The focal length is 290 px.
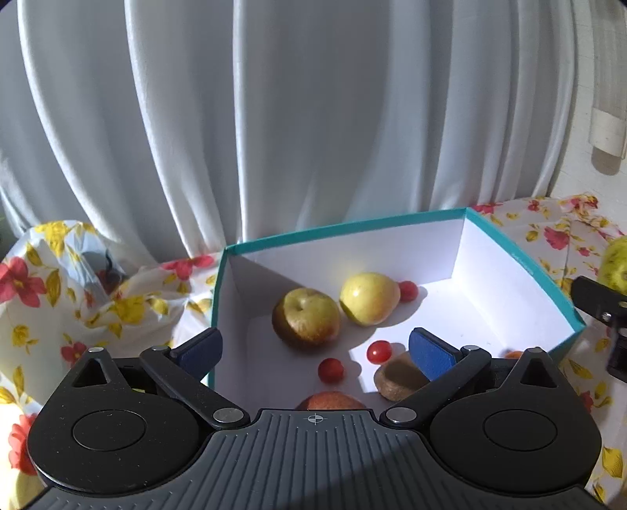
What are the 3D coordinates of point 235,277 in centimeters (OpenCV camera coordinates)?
(-8.7, 2.0, 31.5)

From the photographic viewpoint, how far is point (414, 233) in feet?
1.060

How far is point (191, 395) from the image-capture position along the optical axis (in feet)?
0.220

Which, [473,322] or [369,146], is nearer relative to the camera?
[473,322]

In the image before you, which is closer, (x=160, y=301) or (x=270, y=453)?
(x=270, y=453)

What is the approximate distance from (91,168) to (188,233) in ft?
0.626

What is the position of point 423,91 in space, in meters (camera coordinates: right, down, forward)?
(0.171, -0.261, 0.381)

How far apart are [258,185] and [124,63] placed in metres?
0.281

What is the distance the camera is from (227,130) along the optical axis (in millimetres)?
366

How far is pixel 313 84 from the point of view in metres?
0.350

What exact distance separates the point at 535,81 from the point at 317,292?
59.1 cm

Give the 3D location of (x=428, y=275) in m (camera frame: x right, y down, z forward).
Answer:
(0.151, 0.023, 0.367)

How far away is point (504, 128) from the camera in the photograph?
42.8 centimetres

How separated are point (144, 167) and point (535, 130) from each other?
76.5 centimetres

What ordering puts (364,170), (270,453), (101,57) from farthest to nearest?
(364,170) > (101,57) > (270,453)

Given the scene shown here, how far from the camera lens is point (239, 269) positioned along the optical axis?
310 mm

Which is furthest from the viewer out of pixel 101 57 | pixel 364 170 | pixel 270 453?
pixel 364 170

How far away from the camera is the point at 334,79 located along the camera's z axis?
1.167ft

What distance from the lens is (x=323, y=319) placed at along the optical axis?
0.918 ft

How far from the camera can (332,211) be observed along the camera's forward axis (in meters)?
0.485

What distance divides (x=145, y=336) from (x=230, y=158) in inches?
10.76

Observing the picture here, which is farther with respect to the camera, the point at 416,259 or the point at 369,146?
the point at 369,146

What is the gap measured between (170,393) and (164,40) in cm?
37.5
